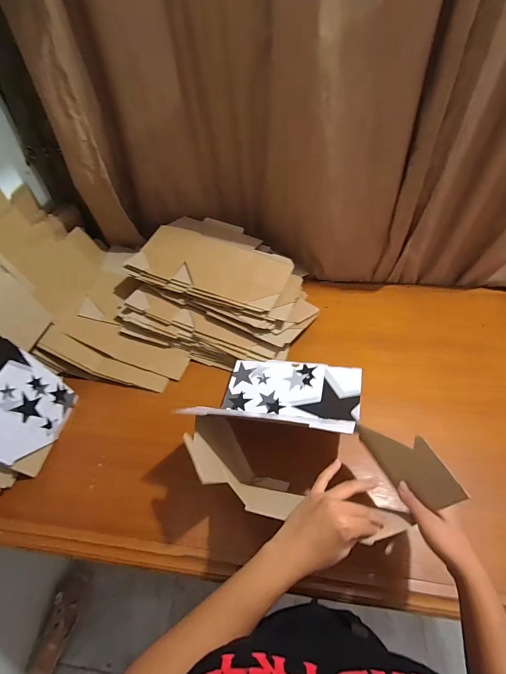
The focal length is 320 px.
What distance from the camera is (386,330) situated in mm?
875

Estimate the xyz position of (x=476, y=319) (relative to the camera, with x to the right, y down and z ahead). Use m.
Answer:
(0.595, -0.046, 0.861)

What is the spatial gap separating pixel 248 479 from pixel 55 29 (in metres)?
0.904

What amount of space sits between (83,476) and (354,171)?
0.859m

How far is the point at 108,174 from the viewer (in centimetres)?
79.3

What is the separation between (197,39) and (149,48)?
100mm

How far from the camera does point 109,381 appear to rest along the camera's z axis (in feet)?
2.514

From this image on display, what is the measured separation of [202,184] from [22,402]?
0.716m

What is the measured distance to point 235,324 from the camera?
2.521ft

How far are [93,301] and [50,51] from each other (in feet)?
1.678

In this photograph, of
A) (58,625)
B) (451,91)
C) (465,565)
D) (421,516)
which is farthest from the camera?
(58,625)

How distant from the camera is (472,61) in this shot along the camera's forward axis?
54.2 cm

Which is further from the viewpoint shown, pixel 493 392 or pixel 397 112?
pixel 493 392

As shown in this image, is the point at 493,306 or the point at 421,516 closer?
the point at 421,516

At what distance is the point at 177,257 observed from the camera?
0.847 metres

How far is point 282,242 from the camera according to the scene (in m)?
1.014

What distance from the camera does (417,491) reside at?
0.426 metres

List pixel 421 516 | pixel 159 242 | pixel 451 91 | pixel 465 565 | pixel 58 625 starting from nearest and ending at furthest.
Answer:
pixel 465 565 < pixel 421 516 < pixel 451 91 < pixel 159 242 < pixel 58 625

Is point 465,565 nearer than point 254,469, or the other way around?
point 465,565

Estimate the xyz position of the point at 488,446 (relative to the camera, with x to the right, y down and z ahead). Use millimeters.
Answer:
(494, 229, 676)

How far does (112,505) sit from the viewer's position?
0.594m

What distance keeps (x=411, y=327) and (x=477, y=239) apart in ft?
0.912

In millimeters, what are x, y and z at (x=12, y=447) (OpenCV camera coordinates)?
(-449, 207, 605)
